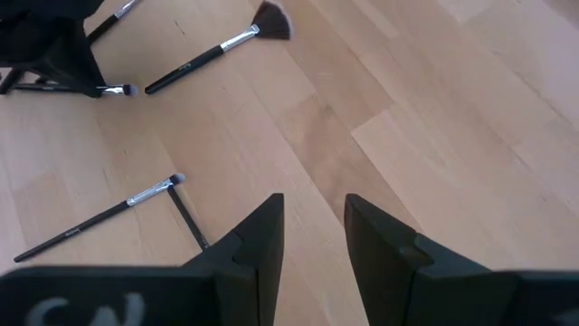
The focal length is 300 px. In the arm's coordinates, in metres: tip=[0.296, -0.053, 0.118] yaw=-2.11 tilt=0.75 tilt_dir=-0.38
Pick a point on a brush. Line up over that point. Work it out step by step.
Brush: at (270, 26)
Spot straight below the gripper: (325, 249)
Error right in the image ≈ -0.043 m
Error up in the image ≈ 0.207 m
Image right, in the arm's axes = (cos(yaw), sin(yaw)) = (cos(-2.11), sin(-2.11)) = (-0.513, -0.858)
Image up, in the arm's axes = (-sin(yaw), cos(yaw)) = (0.858, -0.513)
Move = error right × image right + error up × image up = -0.043 × (-0.513, -0.858) + 0.207 × (0.858, -0.513) = (0.200, -0.069) m
New position = tip + move = (0.296, -0.053) + (0.200, -0.069) = (0.496, -0.122) m
Distance to move = √(0.200² + (-0.069)²) = 0.212 m
Lined up to begin with (within 0.02 m)? 0.212 ≥ 0.02, so no
